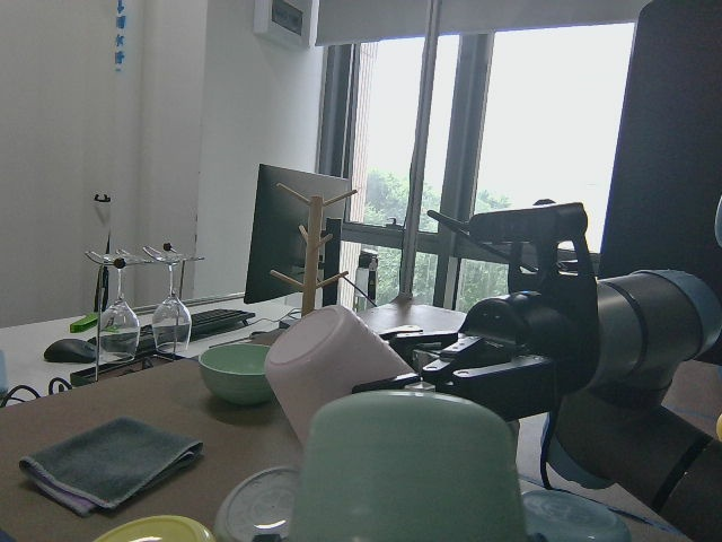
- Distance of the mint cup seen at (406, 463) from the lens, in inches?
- Close to 4 inches.
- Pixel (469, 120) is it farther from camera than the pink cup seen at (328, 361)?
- Yes.
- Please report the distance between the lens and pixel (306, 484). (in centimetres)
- The camera is 12 centimetres from pixel (306, 484).
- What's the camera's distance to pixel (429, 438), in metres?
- Maybe 0.12 metres.
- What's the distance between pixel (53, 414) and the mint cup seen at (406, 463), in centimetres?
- approx 67 centimetres
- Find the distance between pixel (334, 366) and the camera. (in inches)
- 11 inches.
